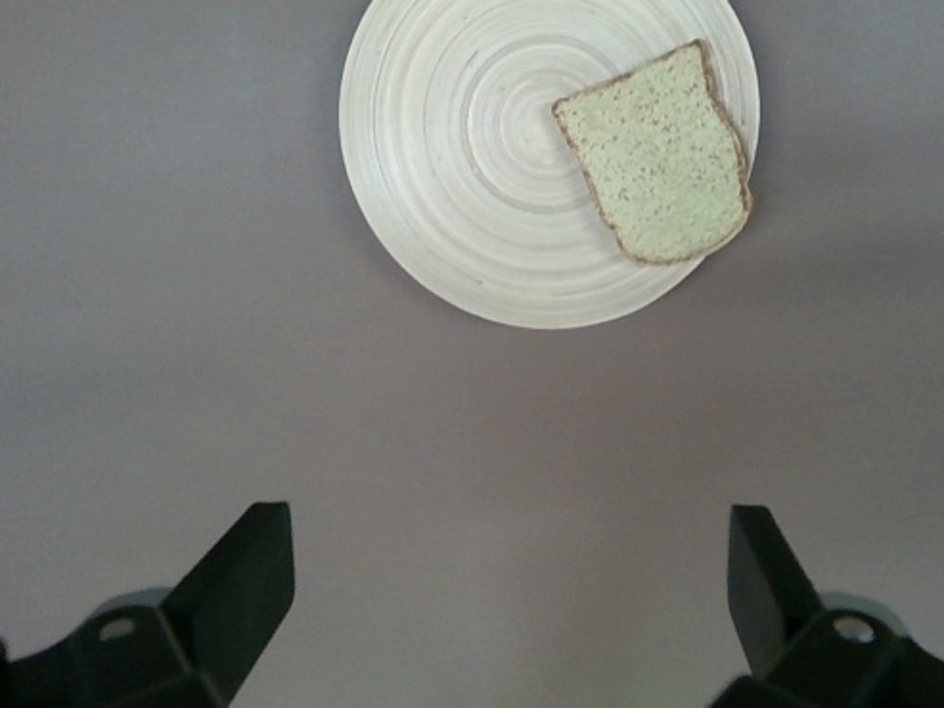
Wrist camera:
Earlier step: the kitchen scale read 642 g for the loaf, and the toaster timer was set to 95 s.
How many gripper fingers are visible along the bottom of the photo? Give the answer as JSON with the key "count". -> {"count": 2}
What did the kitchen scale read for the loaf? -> 642 g
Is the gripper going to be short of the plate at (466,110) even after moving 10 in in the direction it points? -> Yep.
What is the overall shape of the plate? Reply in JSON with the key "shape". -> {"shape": "round"}
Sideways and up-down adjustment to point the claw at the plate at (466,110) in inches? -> Left: 2.3 in and up: 5.8 in.
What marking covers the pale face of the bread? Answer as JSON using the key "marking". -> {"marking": "small brown speckles"}
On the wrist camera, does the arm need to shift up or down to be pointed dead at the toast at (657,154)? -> Up.
